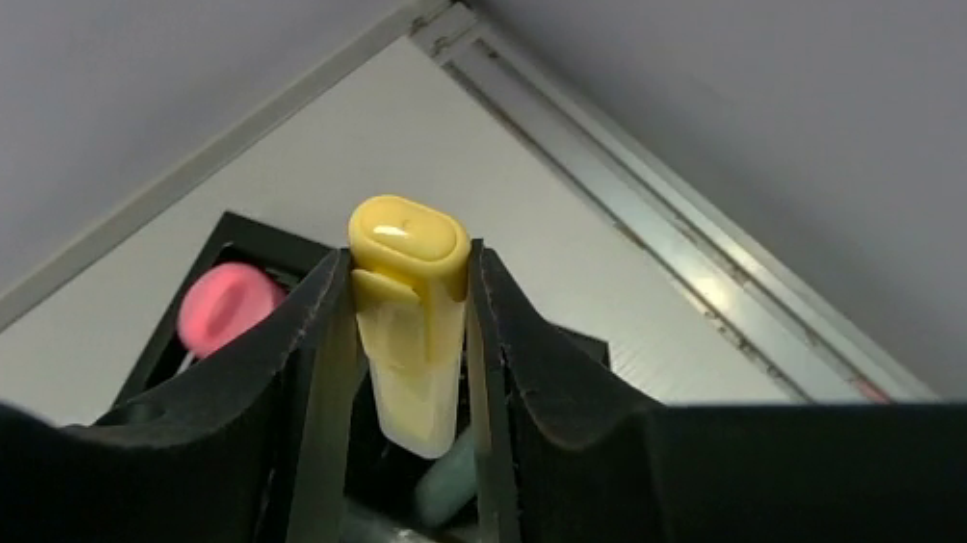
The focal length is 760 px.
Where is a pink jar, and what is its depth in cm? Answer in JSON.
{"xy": [224, 305], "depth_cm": 30.7}
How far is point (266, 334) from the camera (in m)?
0.102
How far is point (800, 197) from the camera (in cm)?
37.2
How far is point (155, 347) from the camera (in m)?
0.332
